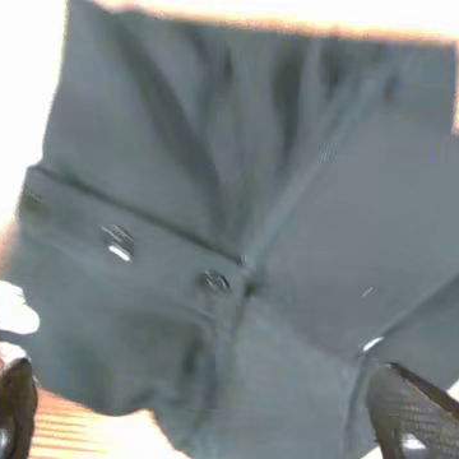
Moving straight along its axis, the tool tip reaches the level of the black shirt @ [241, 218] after 0.114 metres.
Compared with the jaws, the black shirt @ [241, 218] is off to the right.
